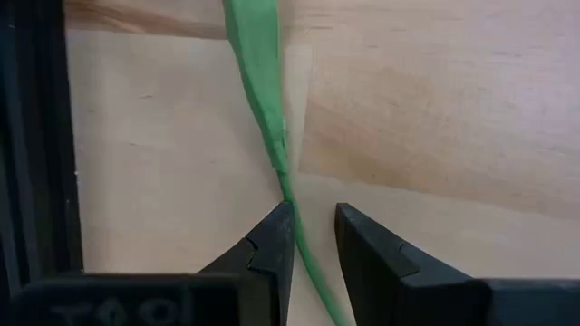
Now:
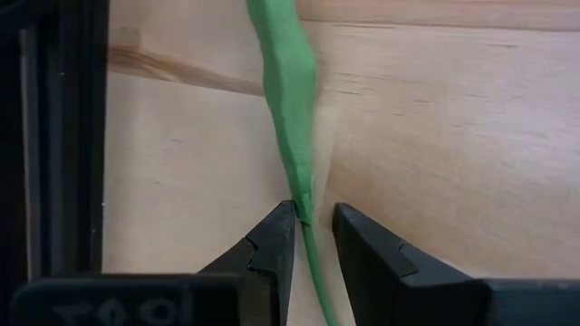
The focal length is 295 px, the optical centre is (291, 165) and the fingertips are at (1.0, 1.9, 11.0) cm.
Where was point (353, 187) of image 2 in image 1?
[331, 128]
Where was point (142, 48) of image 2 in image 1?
[100, 1]
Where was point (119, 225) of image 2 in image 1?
[94, 195]
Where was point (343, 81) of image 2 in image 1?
[312, 15]
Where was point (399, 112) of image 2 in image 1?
[376, 44]
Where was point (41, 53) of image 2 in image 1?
out of view
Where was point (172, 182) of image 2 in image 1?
[145, 143]
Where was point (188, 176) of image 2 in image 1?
[161, 134]
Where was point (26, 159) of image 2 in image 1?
out of view
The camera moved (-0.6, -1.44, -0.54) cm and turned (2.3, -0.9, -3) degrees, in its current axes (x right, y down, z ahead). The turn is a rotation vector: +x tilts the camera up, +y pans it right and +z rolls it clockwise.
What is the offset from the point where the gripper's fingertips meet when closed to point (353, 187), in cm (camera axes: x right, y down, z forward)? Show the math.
Match in image 1: (331, 128)
Lens distortion: small
Corrected for the turn = (331, 128) rotated by (-2.3, 0.9, 3) degrees = (337, 142)
Shift in y = 142 - 187 = -45 px
Pixels from centre = 142 - 165 = -23 px
Depth = (focal length * move down - pixels from centre * move ahead) / shift = (295 * (-1.44) - (-23) * (-0.54)) / (-45) = (-424.8 - 12.42) / (-45) = -437.22 / (-45) = 9.7 cm
Right of the camera = (x - centre x) * depth / focal length = (353 - 291) * 9.7 / 295 = 2.0 cm
Down from the camera = (y - centre y) * depth / focal length = (187 - 165) * 9.7 / 295 = 0.7 cm
From the fingertips = (right, down, depth) - fingertips = (2.0, 0.7, 9.7) - (1.0, 1.9, 11.0) = (1.0, -1.2, -1.3) cm
If I closed now, would that point be between the fingertips? maybe
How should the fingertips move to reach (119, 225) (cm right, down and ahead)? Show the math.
Match in image 1: (94, 195)
Lens distortion: small
Corrected for the turn = (94, 195) rotated by (-2.3, 0.9, 3) degrees = (98, 196)
Shift in y = 196 - 225 = -29 px
Pixels from centre = 196 - 165 = 31 px
Depth = (focal length * move down - pixels from centre * move ahead) / shift = (295 * (-1.44) - 31 * (-0.54)) / (-29) = (-424.8 - (-16.74)) / (-29) = -408.06 / (-29) = 14.1 cm
Right of the camera: about -8.4 cm
Down from the camera: about 2.9 cm
From the fingertips = (right, down, depth) - fingertips = (-8.4, 2.9, 14.1) - (1.0, 1.9, 11.0) = (-9.4, 1.0, 3.1) cm
If I closed now, would that point be between the fingertips? no
